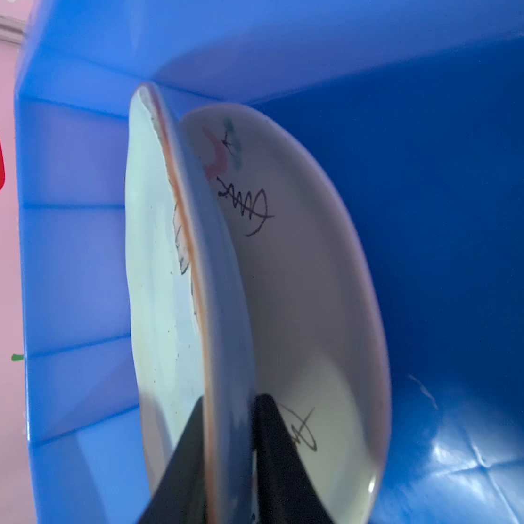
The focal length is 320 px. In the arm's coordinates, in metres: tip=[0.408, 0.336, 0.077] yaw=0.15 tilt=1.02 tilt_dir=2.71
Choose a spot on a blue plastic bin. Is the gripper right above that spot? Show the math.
Blue plastic bin: pixel (482, 89)
Where the gripper would land: (316, 379)
Offset right in the picture ≈ 0.050 m
Offset up in the picture ≈ 0.085 m
Picture right, in the arm's axes = (cos(yaw), sin(yaw)) = (cos(0.15), sin(0.15)) = (0.989, 0.149)
Picture up, in the arm's axes = (-sin(yaw), cos(yaw)) = (-0.149, 0.989)
Move = offset right × picture right + offset up × picture up = 0.050 × (0.989, 0.149) + 0.085 × (-0.149, 0.989) = (0.037, 0.092) m
New position = tip + move = (0.408, 0.336) + (0.037, 0.092) = (0.445, 0.428) m
Length of the move = √(0.037² + 0.092²) = 0.099 m
Lined up (within 0.02 m)? 0.099 ≥ 0.02, so no
